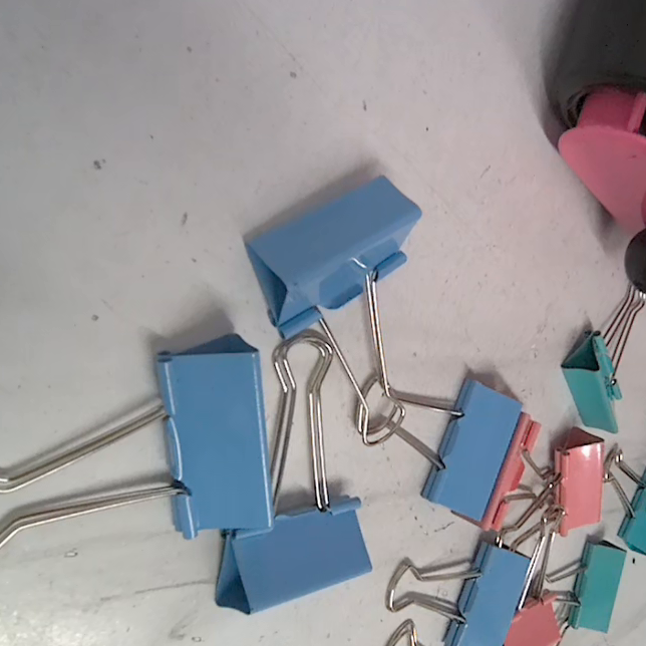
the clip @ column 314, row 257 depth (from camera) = 194 millimeters
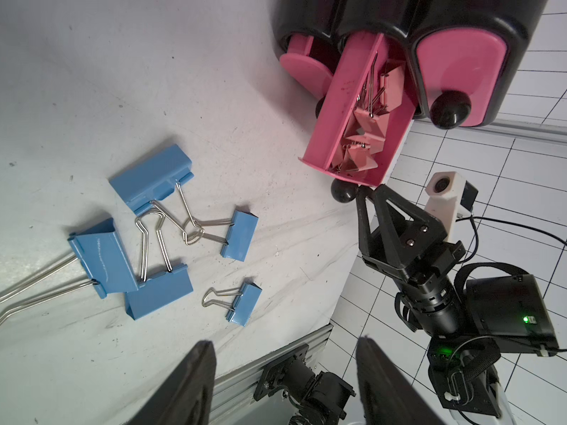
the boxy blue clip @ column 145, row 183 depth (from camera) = 168 millimeters
